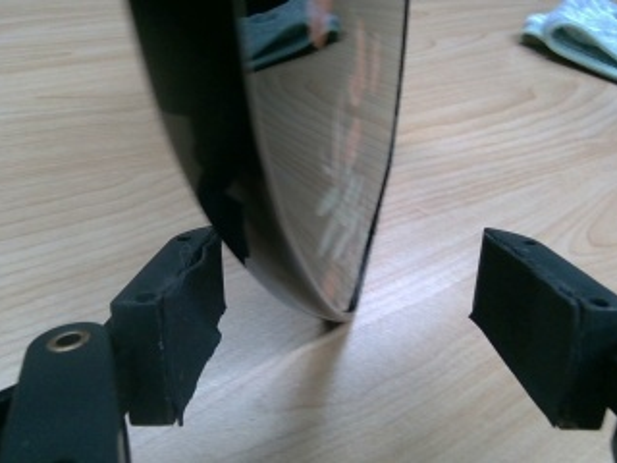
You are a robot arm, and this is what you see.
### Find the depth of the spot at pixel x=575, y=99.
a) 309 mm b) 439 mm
a

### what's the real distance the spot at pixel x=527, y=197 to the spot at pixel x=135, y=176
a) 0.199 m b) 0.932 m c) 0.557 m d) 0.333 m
a

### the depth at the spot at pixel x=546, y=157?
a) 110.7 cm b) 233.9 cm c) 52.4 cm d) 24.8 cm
d

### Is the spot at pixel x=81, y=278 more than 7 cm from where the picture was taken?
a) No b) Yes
b

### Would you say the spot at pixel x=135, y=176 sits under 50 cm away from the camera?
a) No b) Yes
b

